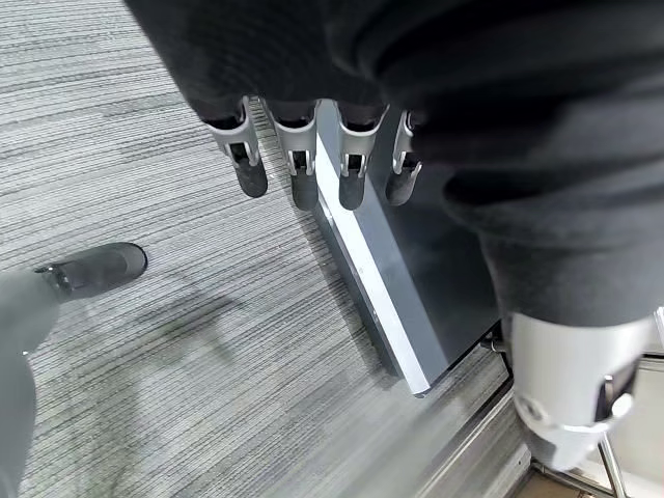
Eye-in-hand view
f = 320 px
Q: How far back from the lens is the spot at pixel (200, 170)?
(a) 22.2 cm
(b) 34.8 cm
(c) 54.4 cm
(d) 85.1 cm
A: (c)
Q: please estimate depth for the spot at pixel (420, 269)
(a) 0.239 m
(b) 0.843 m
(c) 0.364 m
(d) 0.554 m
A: (d)
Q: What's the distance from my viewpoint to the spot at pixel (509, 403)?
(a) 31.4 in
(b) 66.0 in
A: (a)
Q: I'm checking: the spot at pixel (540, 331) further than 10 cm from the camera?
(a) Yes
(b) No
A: (b)
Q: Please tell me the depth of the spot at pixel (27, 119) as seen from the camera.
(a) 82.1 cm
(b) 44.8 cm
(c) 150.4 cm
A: (b)
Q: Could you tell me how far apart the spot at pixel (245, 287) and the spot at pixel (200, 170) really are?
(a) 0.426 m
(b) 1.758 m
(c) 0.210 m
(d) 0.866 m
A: (c)
